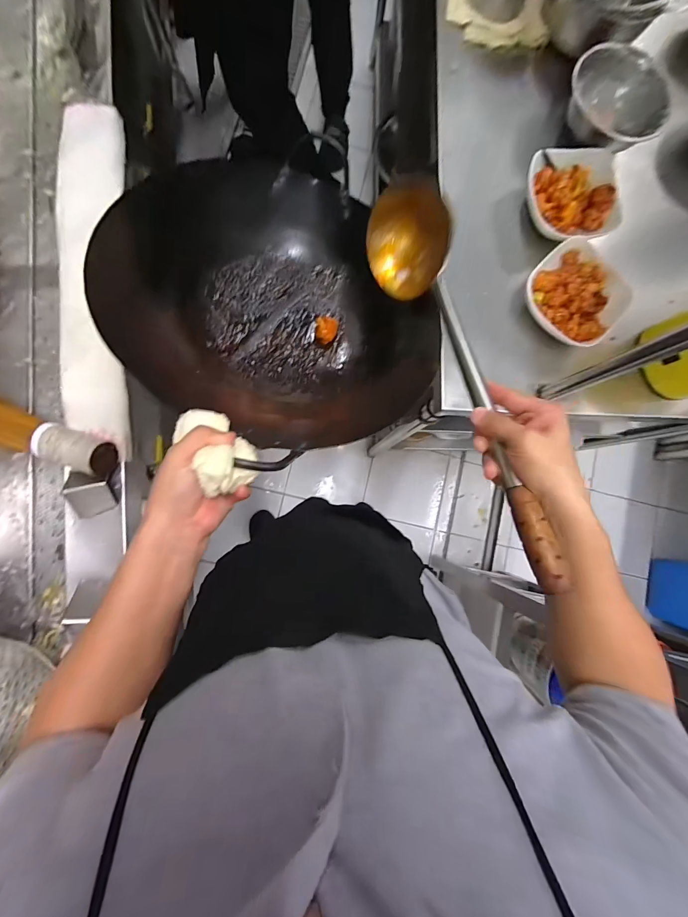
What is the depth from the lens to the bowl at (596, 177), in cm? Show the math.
Opposite edges: (525, 196), (619, 196)
True size parallel to the image plane ≈ 15.3 cm
Size in pixels = 619 - 525 = 94 px
Focal length ≈ 360 px
Distance from the camera = focal length · true size / size in pixels = 360 · 15.3 / 94 = 58.6 cm
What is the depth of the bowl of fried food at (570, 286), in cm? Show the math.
Opposite edges: (540, 261), (608, 332)
True size parallel to the image plane ≈ 15.6 cm
Size in pixels = √((608 - 540)² + (332 - 261)²) = 98 px
Distance from the camera = focal length · true size / size in pixels = 360 · 15.6 / 98 = 57.3 cm
